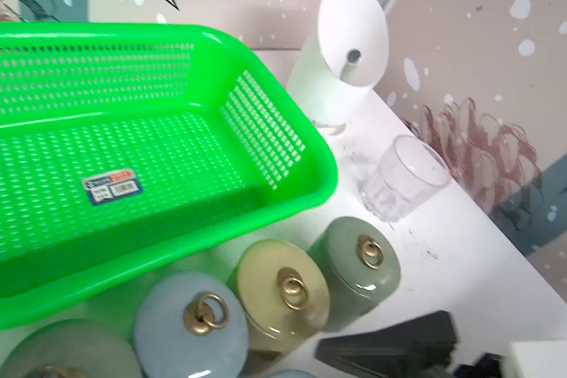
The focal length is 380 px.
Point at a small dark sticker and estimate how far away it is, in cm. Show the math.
Position in the image: (107, 187)
Endpoints: (86, 193), (137, 179)
Apparent size = √((137 - 86)² + (193 - 179)²) = 53 px
Physical size ≈ 5.3 cm
Depth = focal length · physical size / apparent size = 380 · 5.3 / 53 = 38.0 cm
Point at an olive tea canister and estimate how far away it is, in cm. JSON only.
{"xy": [77, 347], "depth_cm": 21.8}
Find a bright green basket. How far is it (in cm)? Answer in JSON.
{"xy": [5, 112], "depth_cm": 39.2}
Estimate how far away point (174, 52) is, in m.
0.472
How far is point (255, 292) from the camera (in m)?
0.286
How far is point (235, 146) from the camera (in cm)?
50.5
